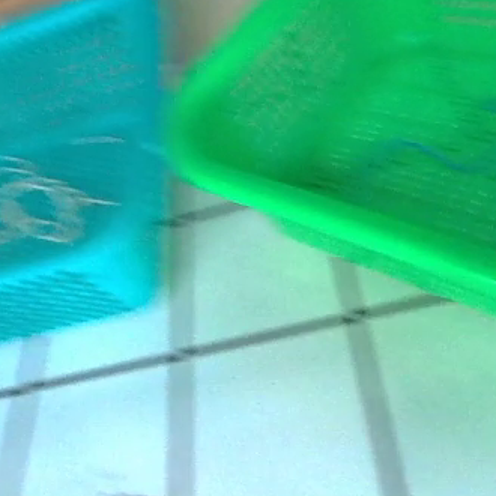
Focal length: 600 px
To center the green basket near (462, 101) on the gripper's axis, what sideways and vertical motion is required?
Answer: right 151 millimetres and down 65 millimetres
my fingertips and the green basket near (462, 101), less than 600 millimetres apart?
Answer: yes
